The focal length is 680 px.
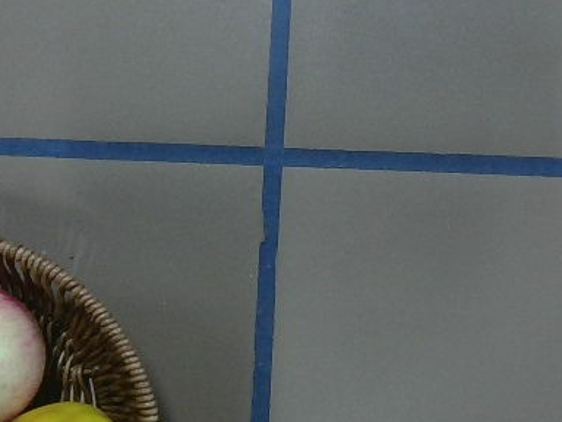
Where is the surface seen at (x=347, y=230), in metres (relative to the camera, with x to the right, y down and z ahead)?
(0.036, 0.011, 0.363)

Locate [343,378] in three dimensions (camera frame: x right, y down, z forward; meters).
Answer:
(0.034, 0.090, 0.361)

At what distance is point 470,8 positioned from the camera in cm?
36.0

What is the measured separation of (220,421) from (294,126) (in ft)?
0.542

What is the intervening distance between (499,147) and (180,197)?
0.173m

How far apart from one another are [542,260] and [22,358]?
26.6cm

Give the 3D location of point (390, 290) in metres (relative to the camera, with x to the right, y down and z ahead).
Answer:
(0.058, 0.043, 0.360)

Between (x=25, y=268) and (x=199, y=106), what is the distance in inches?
4.89

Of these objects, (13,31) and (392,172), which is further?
(13,31)

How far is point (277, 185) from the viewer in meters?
0.368

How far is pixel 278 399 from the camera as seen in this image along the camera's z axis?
364mm

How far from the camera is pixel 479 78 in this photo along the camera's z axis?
1.176ft

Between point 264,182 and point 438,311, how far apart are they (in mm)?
116

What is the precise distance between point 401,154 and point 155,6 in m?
0.157

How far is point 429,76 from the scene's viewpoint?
36.1cm

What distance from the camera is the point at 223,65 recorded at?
0.373 meters

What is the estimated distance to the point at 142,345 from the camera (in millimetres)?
371

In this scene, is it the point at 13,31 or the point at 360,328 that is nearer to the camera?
the point at 360,328

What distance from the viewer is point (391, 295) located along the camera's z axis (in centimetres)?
36.0

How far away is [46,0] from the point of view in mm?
384
